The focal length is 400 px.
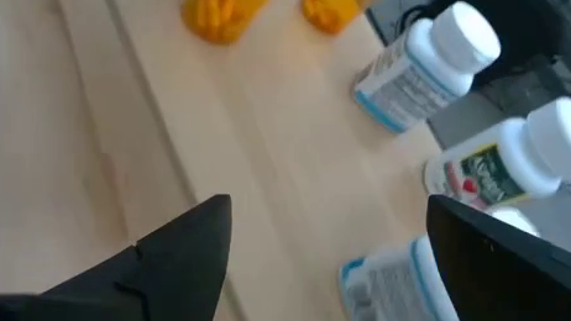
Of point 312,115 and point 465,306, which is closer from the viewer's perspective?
point 465,306

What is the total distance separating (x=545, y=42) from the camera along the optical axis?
2.07 meters

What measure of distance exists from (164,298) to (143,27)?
176 mm

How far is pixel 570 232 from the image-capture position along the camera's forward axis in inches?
90.17

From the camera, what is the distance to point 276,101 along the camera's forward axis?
8.99 inches

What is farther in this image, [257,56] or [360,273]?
[257,56]

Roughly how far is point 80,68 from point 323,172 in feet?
0.78

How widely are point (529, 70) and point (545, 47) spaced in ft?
3.59

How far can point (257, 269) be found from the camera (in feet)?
0.59

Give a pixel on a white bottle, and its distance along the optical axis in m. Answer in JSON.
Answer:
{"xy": [399, 285], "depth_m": 0.171}

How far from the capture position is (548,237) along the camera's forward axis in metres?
2.15

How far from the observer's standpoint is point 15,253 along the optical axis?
0.27 metres

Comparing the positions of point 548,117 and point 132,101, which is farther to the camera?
point 132,101

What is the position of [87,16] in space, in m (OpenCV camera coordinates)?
(-0.178, -0.130, 0.357)

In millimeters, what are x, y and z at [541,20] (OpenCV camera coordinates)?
(1340, -732, 2009)

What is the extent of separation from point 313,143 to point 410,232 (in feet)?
0.27

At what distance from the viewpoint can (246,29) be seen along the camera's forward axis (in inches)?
8.93

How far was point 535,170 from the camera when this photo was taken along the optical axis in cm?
22.0
